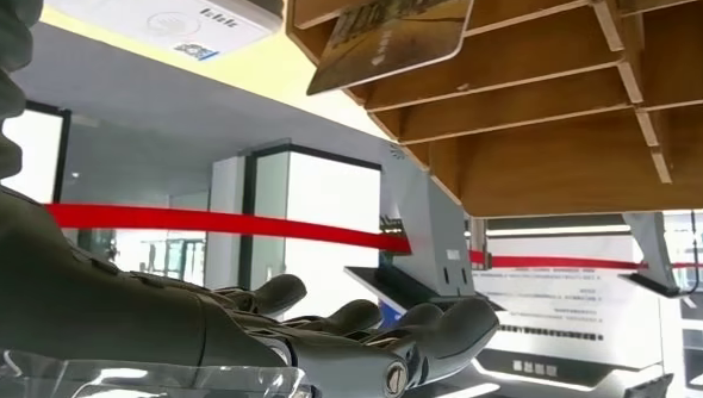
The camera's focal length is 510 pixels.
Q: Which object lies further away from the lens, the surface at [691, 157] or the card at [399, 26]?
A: the surface at [691, 157]
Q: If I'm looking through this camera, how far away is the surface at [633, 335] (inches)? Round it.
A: around 212 inches
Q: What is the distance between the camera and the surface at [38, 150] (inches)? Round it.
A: around 116 inches
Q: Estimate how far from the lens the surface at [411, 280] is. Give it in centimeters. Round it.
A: around 151 centimeters
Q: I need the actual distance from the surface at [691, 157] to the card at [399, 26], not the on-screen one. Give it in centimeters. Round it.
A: around 14 centimeters
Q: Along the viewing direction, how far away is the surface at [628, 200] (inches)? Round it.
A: around 8 inches
